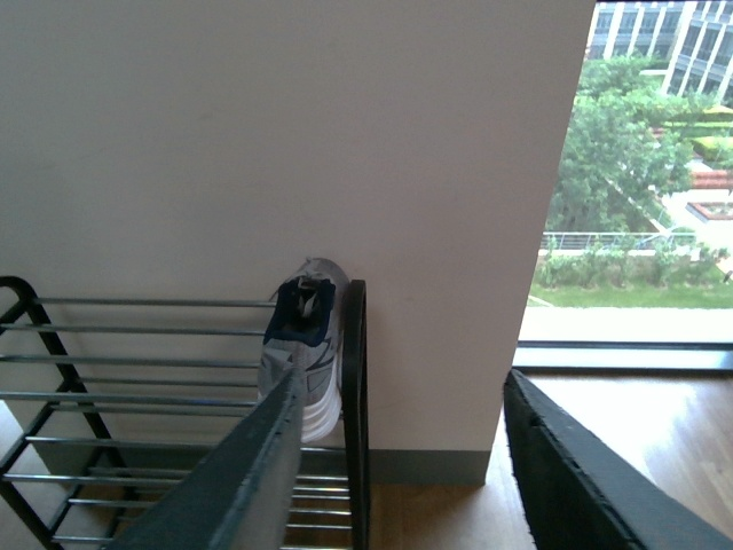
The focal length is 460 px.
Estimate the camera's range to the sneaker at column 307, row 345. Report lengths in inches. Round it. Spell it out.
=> sixteen inches
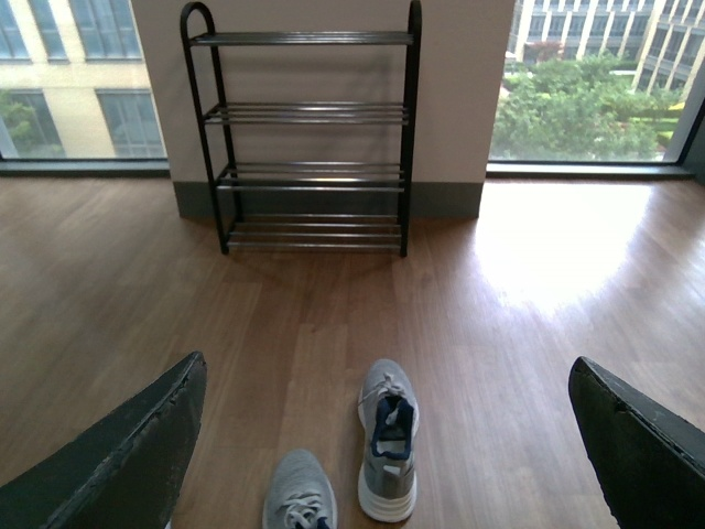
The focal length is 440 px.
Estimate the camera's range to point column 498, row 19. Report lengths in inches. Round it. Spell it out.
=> forty inches
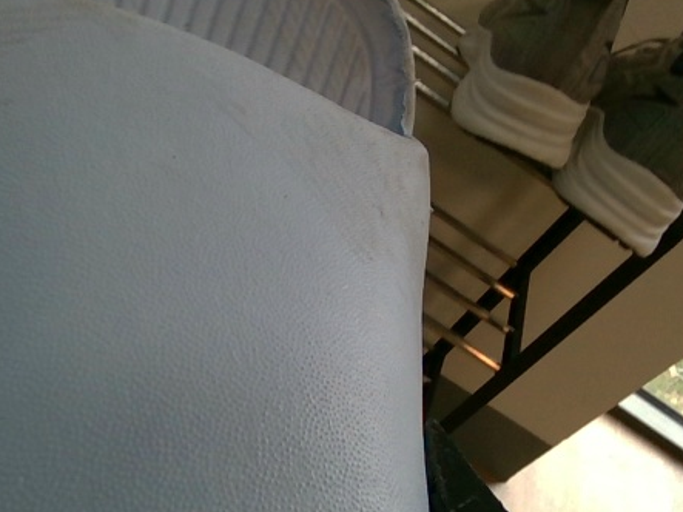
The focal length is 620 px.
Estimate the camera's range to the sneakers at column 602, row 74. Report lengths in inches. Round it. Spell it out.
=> fifteen inches
